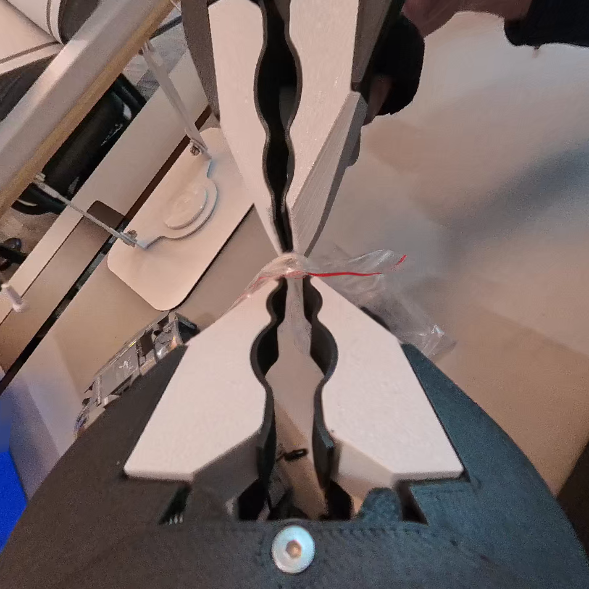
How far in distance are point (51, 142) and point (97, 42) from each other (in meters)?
0.076

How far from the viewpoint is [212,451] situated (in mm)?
65

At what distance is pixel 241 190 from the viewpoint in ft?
1.257

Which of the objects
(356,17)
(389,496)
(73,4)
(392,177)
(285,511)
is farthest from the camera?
(392,177)

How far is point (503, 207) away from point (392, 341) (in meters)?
0.217

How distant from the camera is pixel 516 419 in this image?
19.5 centimetres

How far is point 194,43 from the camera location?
0.142 metres

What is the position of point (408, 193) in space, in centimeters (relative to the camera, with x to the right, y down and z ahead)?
(9.7, -8.5, 29.4)

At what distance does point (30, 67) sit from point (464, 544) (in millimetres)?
323

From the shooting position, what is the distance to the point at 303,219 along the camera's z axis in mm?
134

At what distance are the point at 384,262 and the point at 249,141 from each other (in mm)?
165

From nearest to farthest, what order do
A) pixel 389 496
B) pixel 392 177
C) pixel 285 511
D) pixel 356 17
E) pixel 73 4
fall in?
pixel 389 496, pixel 356 17, pixel 285 511, pixel 73 4, pixel 392 177

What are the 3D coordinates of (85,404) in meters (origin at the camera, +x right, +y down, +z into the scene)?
(-0.189, 0.101, 0.301)

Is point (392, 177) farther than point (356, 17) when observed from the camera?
Yes

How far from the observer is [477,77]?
0.314 metres

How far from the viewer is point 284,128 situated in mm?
145

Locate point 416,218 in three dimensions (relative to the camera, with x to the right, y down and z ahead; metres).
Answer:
(0.100, -0.061, 0.281)

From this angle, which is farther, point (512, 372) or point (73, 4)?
point (73, 4)

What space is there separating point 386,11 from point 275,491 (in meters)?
0.237

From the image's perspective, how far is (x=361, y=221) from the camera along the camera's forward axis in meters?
0.302

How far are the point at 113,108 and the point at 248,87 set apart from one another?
1335 millimetres

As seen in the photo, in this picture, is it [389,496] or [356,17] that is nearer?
[389,496]

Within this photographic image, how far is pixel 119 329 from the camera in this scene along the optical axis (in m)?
0.376
